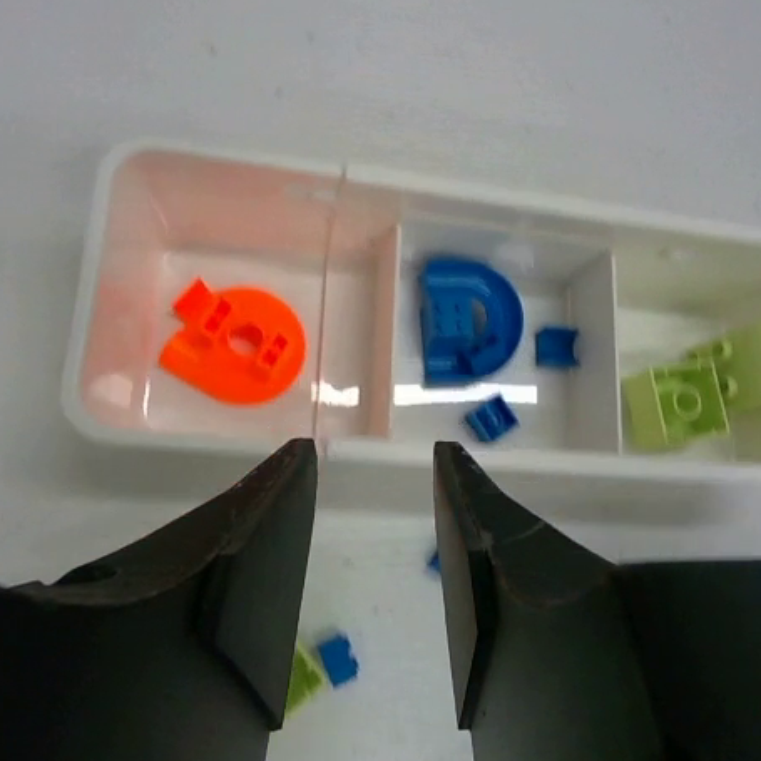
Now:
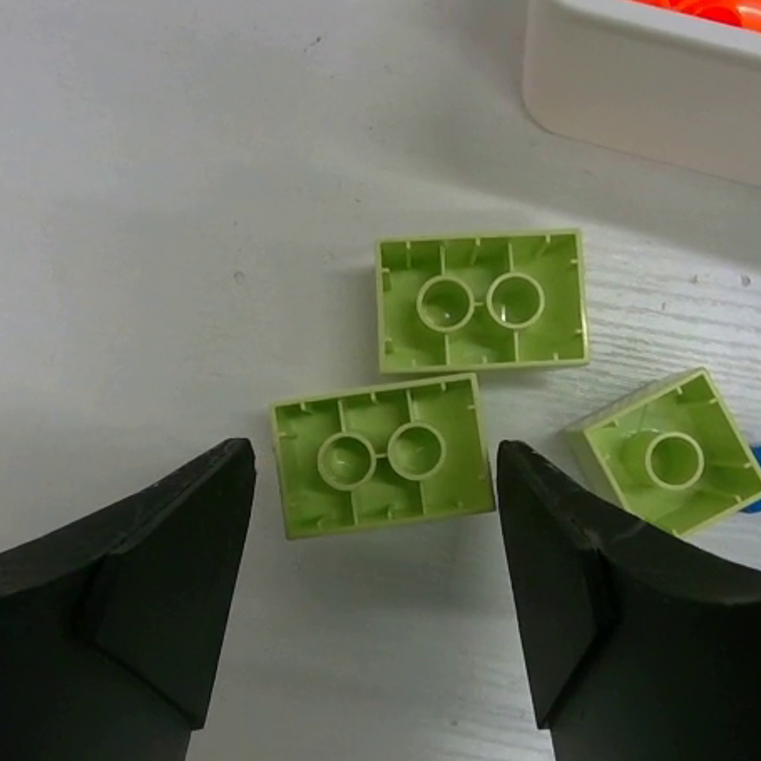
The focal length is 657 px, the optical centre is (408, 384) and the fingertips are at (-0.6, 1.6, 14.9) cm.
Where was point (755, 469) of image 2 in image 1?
[315, 669]
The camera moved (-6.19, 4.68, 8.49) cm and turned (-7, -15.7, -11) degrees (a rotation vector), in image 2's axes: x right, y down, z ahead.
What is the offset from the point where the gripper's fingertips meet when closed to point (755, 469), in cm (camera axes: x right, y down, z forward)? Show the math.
In image 1: (315, 669)
Lens distortion: small
Corrected for the turn = (315, 669) rotated by (7, 15.7, 11) degrees = (453, 571)
Parallax in x = 453 - 755 = -302 px
Pixels from centre = 453 - 408 = 45 px
Depth = (focal length * move right - pixels from centre * move ahead) / parallax = (657 * (-6.19) - 45 * 8.49) / (-302) = (-4066.83 - 382.05) / (-302) = -4448.88 / (-302) = 14.7 cm
Right of the camera = (x - centre x) * depth / focal length = (755 - 408) * 14.7 / 657 = 7.8 cm
Down from the camera = (y - centre y) * depth / focal length = (469 - 384) * 14.7 / 657 = 1.9 cm
Offset = (right, down, depth) - fingertips = (7.8, 1.9, 14.7) - (-0.6, 1.6, 14.9) = (8.4, 0.3, -0.2) cm
Between the fingers? no
